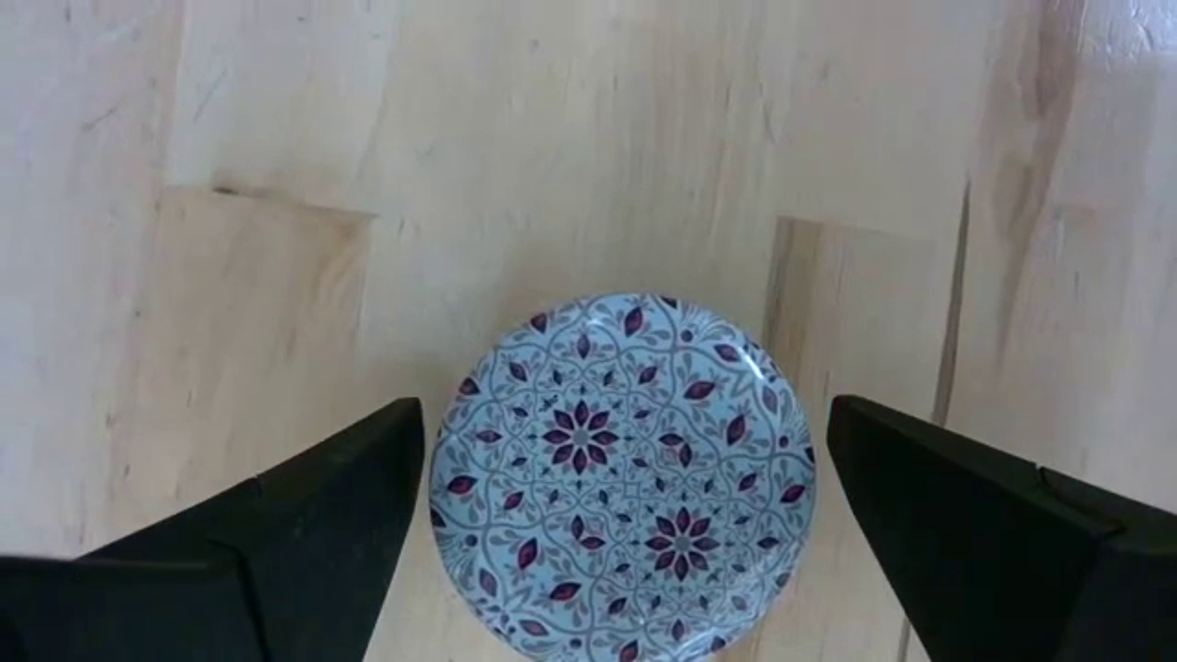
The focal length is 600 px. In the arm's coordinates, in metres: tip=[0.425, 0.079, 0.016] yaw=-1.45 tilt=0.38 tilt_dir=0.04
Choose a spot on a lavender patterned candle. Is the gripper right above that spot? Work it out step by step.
Lavender patterned candle: pixel (626, 467)
Where the gripper would land: (642, 429)
Error right in the picture ≈ -0.005 m
Error up in the picture ≈ -0.002 m
Picture right, in the arm's axes = (cos(yaw), sin(yaw)) = (cos(-1.45), sin(-1.45)) = (0.121, -0.993)
Picture up, in the arm's axes = (-sin(yaw), cos(yaw)) = (0.993, 0.121)
Move = error right × picture right + error up × picture up = -0.005 × (0.121, -0.993) + (-0.002) × (0.993, 0.121) = (-0.003, 0.005) m
Goal = tip + move = (0.425, 0.079) + (-0.003, 0.005) = (0.422, 0.084) m
Distance to move = √((-0.003)² + 0.005²) = 0.006 m
Lined up (within 0.02 m)? 0.006 < 0.02, so yes
